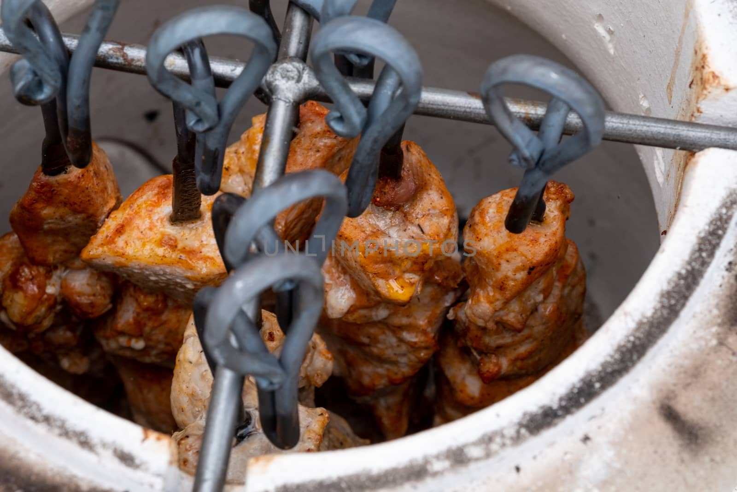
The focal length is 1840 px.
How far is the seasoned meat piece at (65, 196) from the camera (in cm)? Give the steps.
Opposite edges: (105, 152), (25, 253)
Actual size ~ 5.7 cm
Size in pixels = sqrt((105 - 25)**2 + (253 - 152)**2) = 129 px
Depth = focal length * actual size / size in pixels = 1840 * 5.7 / 129 = 81.3 cm
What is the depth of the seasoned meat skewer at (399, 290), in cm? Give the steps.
Opposite edges: (412, 142), (386, 438)
Actual size ~ 13.1 cm
Size in pixels = sqrt((412 - 386)**2 + (438 - 142)**2) = 297 px
Depth = focal length * actual size / size in pixels = 1840 * 13.1 / 297 = 81.2 cm
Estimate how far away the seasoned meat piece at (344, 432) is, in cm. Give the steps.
Opposite edges: (321, 442), (370, 442)
Actual size ~ 2.2 cm
Size in pixels = 370 - 321 = 49 px
Depth = focal length * actual size / size in pixels = 1840 * 2.2 / 49 = 82.6 cm
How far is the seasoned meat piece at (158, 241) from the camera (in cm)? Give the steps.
Opposite edges: (101, 225), (226, 276)
Actual size ~ 5.8 cm
Size in pixels = sqrt((226 - 101)**2 + (276 - 225)**2) = 135 px
Depth = focal length * actual size / size in pixels = 1840 * 5.8 / 135 = 79.1 cm
